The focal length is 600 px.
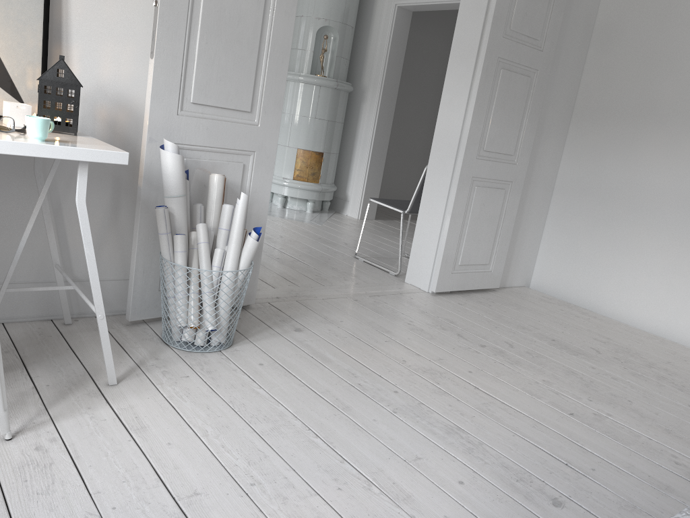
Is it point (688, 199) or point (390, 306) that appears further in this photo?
point (688, 199)

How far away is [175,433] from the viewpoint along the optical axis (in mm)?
1773

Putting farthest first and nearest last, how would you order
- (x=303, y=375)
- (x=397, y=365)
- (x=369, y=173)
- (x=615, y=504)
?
1. (x=369, y=173)
2. (x=397, y=365)
3. (x=303, y=375)
4. (x=615, y=504)

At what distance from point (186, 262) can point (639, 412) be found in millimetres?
1979

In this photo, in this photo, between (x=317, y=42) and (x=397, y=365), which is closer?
(x=397, y=365)

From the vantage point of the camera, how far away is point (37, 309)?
2.39 m

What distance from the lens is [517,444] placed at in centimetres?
207

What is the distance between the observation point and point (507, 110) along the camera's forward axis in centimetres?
373

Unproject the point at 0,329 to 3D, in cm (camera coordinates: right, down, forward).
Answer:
(-130, 27, 226)

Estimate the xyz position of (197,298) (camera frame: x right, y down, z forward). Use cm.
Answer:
(-58, 16, 237)

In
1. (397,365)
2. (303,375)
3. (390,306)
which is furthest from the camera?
(390,306)

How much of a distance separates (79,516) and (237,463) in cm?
43

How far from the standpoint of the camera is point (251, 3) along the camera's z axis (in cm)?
249

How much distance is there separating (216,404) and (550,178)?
3212mm

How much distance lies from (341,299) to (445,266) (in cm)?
78

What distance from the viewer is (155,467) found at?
5.24 ft

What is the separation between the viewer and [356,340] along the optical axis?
110 inches

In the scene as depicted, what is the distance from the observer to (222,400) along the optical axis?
2.01 meters

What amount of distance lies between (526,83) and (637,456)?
244cm

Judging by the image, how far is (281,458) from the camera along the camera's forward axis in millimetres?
1736

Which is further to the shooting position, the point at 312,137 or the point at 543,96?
the point at 312,137

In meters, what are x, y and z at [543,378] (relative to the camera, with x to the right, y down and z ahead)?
(0.90, 0.55, 2.71)

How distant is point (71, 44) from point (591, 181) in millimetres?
3377
